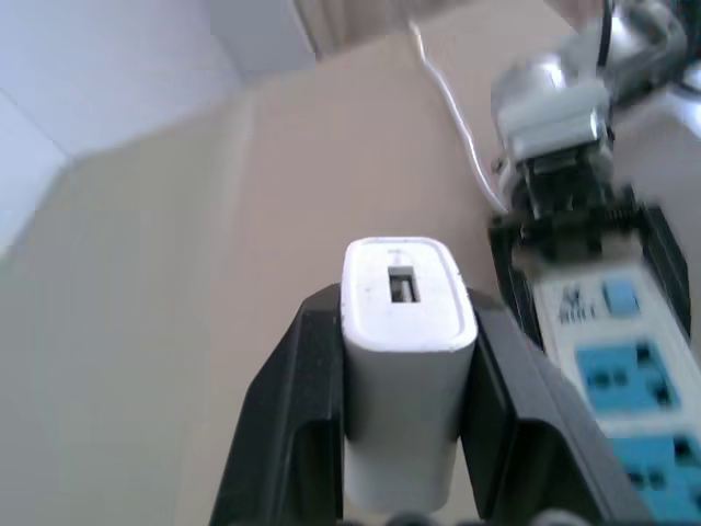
Q: Compute the depth of the white charger near (403, 328) in camera coordinates. Tell me briefly.
A: Looks like 68 mm.
Q: Which one is closer up, the surface at (619, 382) or the surface at (513, 292)? Answer in a sentence.
A: The surface at (619, 382) is in front.
Q: Find the depth of the surface at (216, 187). Answer in a sentence.
A: That's 443 mm.
Q: Between the surface at (542, 156) and the surface at (8, 213), which is at greater depth? Answer in a sentence.
A: I'd go with the surface at (8, 213).
Q: How far does the surface at (505, 278) lie from the point of view of this shot? Tell me briefly.
A: Maybe 240 mm.
Q: Can you tell how far the surface at (474, 373) is from the camera? Answer in a sentence.
A: The depth is 72 mm.
